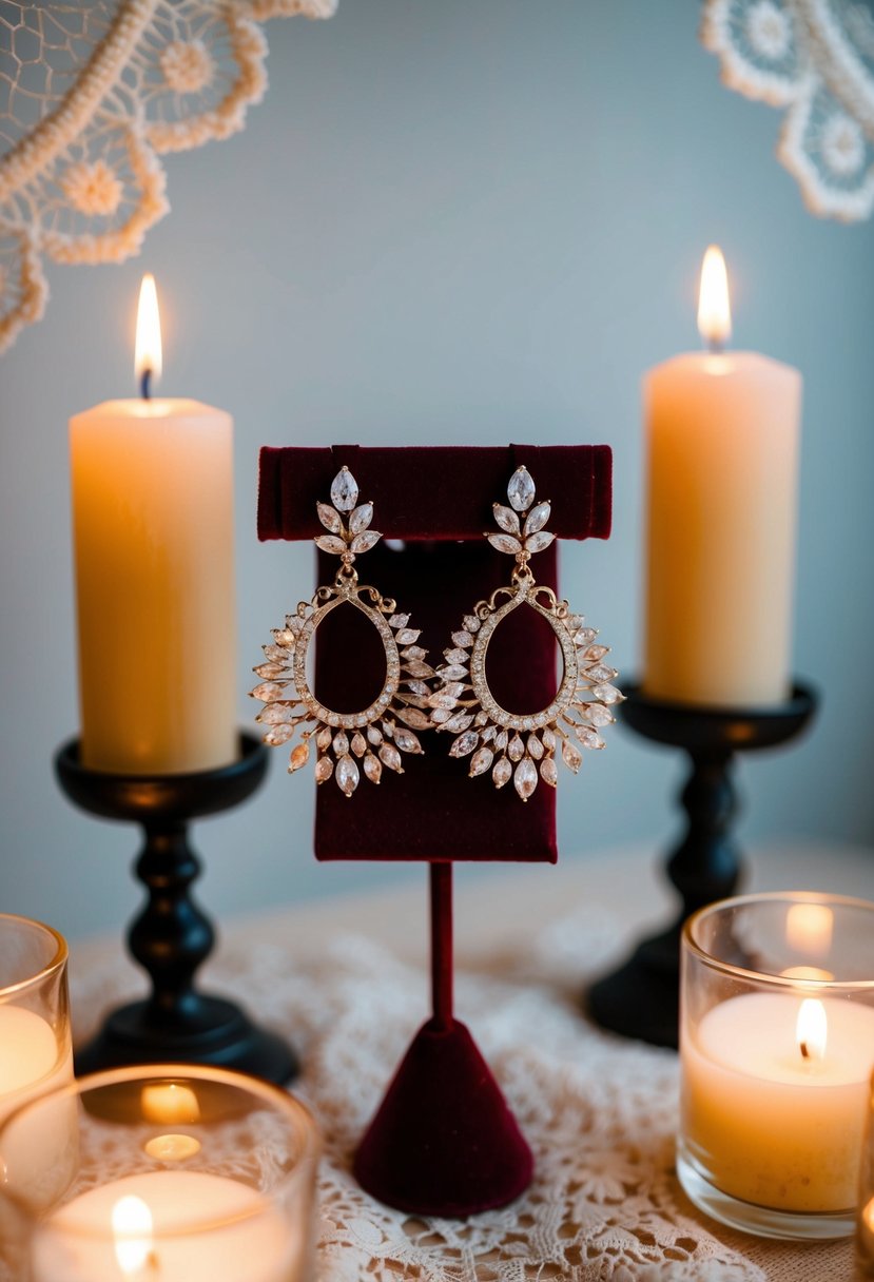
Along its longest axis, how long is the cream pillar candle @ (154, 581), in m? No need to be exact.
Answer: roughly 0.10 metres
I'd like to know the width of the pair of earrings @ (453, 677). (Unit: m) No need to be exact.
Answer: roughly 0.07 metres
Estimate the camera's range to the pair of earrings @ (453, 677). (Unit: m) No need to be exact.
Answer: roughly 0.39 metres
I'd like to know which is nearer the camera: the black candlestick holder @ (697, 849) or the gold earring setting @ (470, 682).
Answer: the gold earring setting
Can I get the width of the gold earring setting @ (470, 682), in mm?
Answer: roughly 35 millimetres
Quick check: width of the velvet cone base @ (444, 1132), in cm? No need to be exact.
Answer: roughly 4 centimetres
